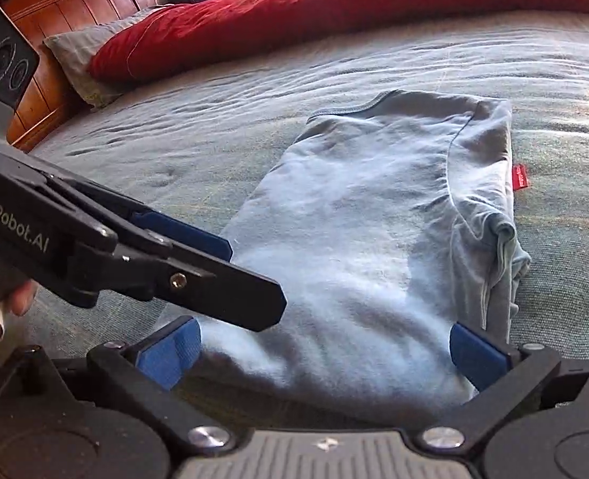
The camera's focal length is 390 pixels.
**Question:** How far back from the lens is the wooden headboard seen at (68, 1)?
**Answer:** 1209 millimetres.

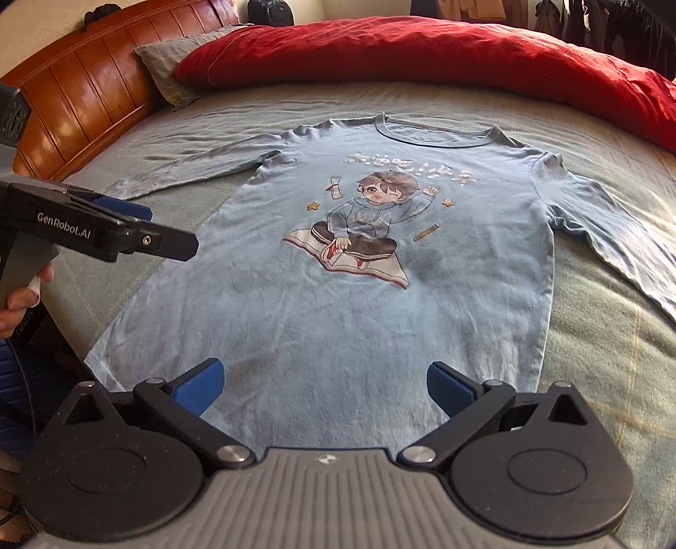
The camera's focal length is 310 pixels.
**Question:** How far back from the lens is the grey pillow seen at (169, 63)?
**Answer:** 907 millimetres.

